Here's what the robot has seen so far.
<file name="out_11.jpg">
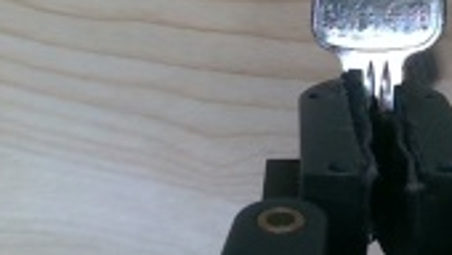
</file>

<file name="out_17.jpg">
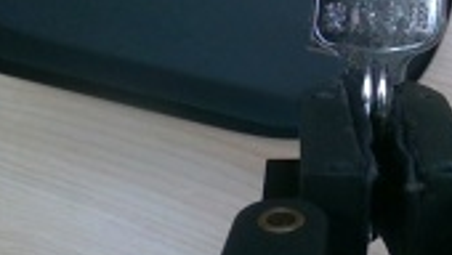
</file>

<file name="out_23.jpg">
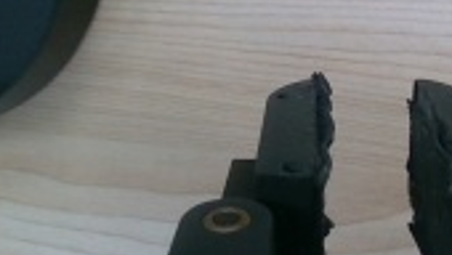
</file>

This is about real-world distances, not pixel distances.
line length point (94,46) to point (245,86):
6.1 cm
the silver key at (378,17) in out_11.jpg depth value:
10.2 cm
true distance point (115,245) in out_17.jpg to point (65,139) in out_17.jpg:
6.3 cm
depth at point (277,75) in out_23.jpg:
21.7 cm
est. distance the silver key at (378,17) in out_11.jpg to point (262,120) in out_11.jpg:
6.3 cm
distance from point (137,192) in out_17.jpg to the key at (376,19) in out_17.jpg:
23.9 cm
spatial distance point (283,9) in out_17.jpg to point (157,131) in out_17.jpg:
9.1 cm
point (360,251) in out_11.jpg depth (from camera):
8.0 cm
